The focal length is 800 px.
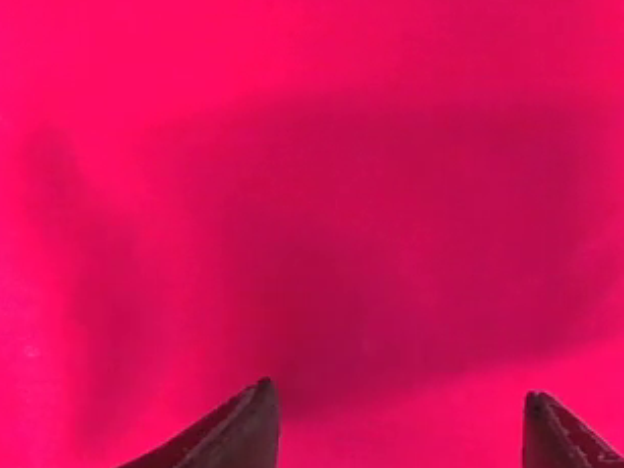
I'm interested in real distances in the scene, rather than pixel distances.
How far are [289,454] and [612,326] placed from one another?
0.074 metres

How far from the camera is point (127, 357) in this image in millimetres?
152

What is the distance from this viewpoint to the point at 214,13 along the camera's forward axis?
131 millimetres

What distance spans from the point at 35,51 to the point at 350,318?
0.070 meters

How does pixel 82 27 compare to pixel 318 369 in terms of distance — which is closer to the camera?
pixel 82 27

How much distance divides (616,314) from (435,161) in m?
0.054

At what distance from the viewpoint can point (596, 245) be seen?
153 mm

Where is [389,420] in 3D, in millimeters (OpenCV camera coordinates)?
(16, 39, 165)

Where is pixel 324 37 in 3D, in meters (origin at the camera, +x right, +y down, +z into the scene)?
(0.002, -0.032, 0.134)

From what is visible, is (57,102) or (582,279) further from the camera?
(582,279)

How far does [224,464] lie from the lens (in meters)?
0.112

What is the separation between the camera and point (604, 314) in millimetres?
160

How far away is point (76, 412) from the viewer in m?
0.155

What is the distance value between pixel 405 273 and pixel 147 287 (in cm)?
4.7

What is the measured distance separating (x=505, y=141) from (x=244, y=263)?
0.171 feet

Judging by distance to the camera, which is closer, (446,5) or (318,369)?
(446,5)

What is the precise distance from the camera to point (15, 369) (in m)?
0.150

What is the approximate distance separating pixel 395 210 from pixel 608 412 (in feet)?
0.240

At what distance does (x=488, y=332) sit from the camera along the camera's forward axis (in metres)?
0.159

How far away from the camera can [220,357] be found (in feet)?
0.507

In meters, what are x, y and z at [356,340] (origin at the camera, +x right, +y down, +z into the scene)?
(0.009, 0.021, 0.157)
